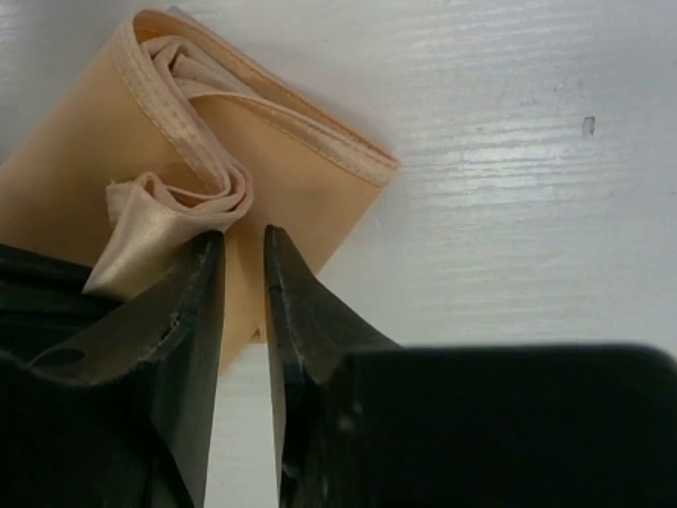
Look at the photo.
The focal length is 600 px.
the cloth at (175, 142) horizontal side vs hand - Left.
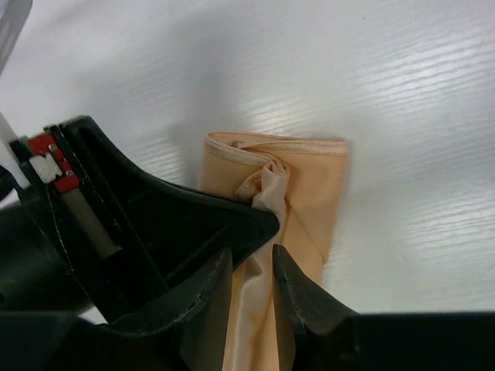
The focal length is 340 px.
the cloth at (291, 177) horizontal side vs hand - Right.
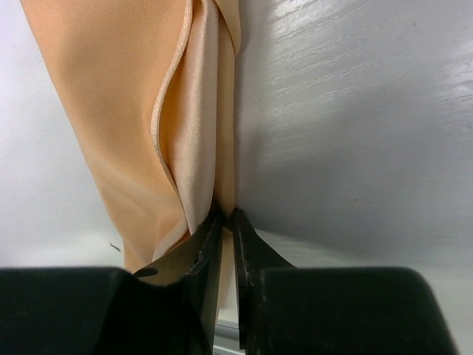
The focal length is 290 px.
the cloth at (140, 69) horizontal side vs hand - Left.
